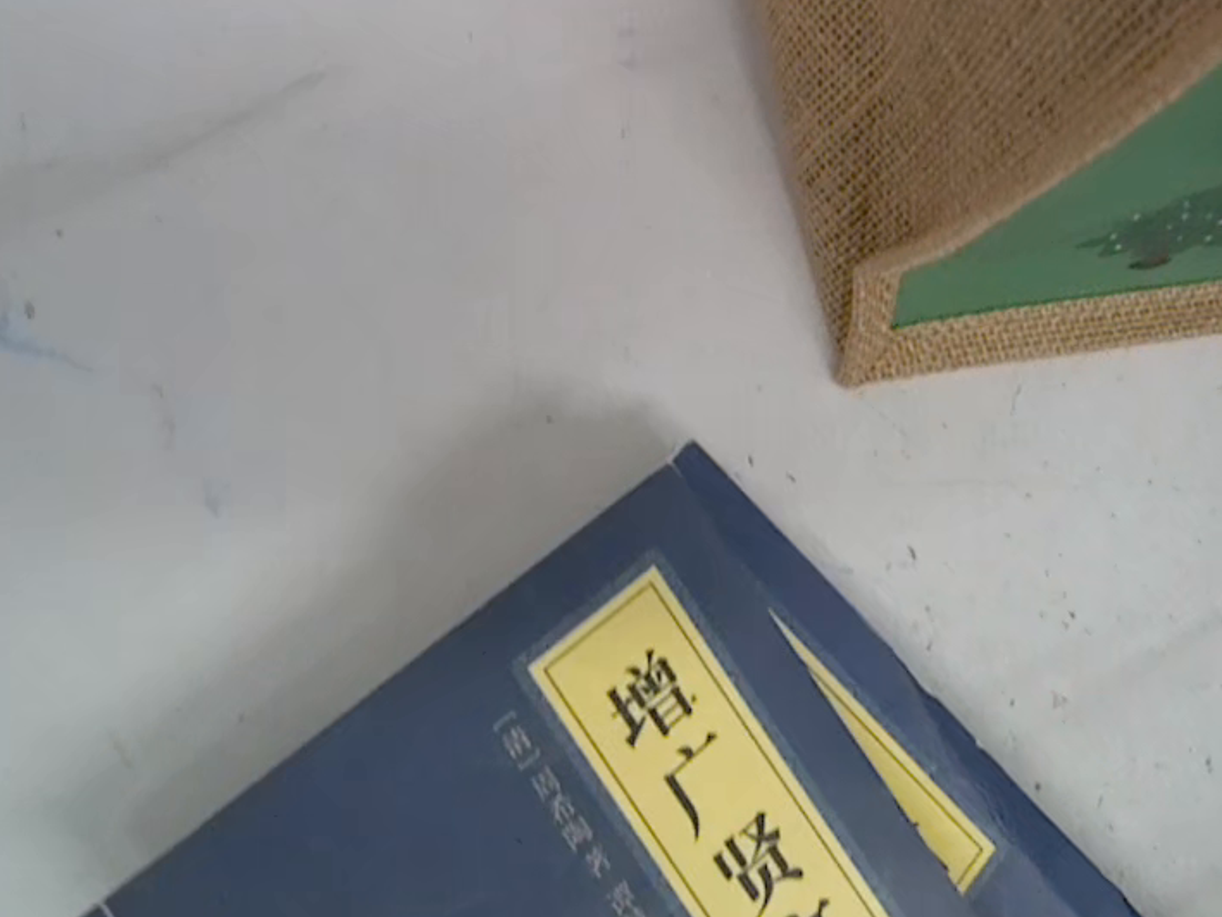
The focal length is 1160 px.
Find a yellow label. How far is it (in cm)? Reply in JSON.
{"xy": [781, 904], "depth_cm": 22.2}
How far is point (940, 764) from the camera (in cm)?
24.8
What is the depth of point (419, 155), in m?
0.269
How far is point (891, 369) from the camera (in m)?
0.287
